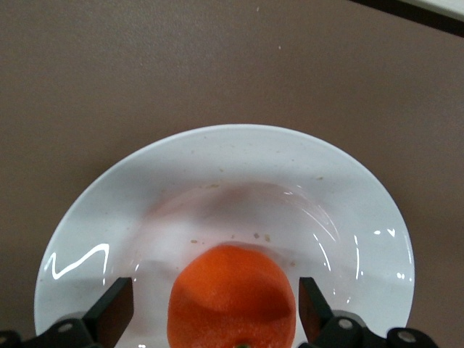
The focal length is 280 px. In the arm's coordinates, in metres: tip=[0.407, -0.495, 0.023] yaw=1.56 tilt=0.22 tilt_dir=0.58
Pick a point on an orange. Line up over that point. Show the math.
Orange: pixel (233, 299)
Going straight down, the gripper lands at: (216, 283)
Offset right in the picture ≈ 0.007 m
Offset up in the picture ≈ 0.007 m, ignoring height (the point only appears below the landing spot because of the viewpoint)
Picture right, in the arm's axes = (cos(yaw), sin(yaw)) = (cos(1.56), sin(1.56)) = (0.011, 1.000)
Picture up, in the arm's axes = (-sin(yaw), cos(yaw)) = (-1.000, 0.011)
Move = offset right * picture right + offset up * picture up = 0.007 * (0.011, 1.000) + 0.007 * (-1.000, 0.011) = (-0.007, 0.007) m
Target = tip + move = (0.407, -0.495) + (-0.007, 0.007) = (0.400, -0.488) m
Distance to move = sqrt((-0.007)^2 + 0.007^2) = 0.010 m
Already lined up (within 0.02 m)? 0.010 < 0.02, so yes
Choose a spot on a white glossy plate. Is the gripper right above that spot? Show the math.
White glossy plate: pixel (274, 190)
Going straight down, the gripper lands at: (216, 283)
Offset right in the picture ≈ 0.039 m
Offset up in the picture ≈ 0.048 m
Picture right, in the arm's axes = (cos(yaw), sin(yaw)) = (cos(1.56), sin(1.56)) = (0.011, 1.000)
Picture up, in the arm's axes = (-sin(yaw), cos(yaw)) = (-1.000, 0.011)
Move = offset right * picture right + offset up * picture up = 0.039 * (0.011, 1.000) + 0.048 * (-1.000, 0.011) = (-0.048, 0.040) m
Target = tip + move = (0.407, -0.495) + (-0.048, 0.040) = (0.359, -0.455) m
Distance to move = sqrt((-0.048)^2 + 0.040^2) = 0.062 m
Lined up (within 0.02 m)? 0.062 >= 0.02, so no
